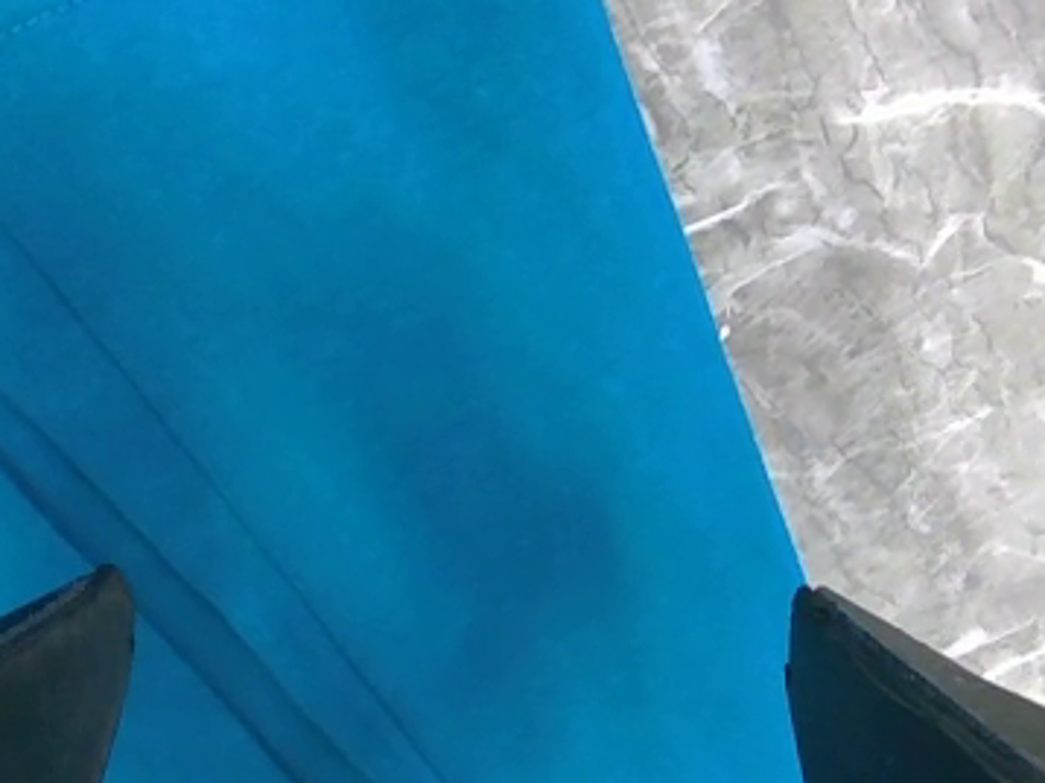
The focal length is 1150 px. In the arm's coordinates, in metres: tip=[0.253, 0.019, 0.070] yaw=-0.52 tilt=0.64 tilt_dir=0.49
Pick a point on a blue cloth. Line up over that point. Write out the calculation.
Blue cloth: at (118, 165)
Where the gripper would land: (347, 465)
Gap right in the image ≈ -0.033 m
Gap up in the image ≈ 0.051 m
Image right, in the arm's axes = (cos(yaw), sin(yaw)) = (cos(-0.52), sin(-0.52)) = (0.868, -0.497)
Image up, in the arm's axes = (-sin(yaw), cos(yaw)) = (0.497, 0.868)
Move = gap right · image right + gap up · image up = -0.033 · (0.868, -0.497) + 0.051 · (0.497, 0.868) = (-0.003, 0.061) m
Goal = tip + move = (0.253, 0.019) + (-0.003, 0.061) = (0.250, 0.080) m
Length of the move = √((-0.003)² + 0.061²) = 0.061 m
Lined up already (within 0.02 m)? 0.061 ≥ 0.02, so no
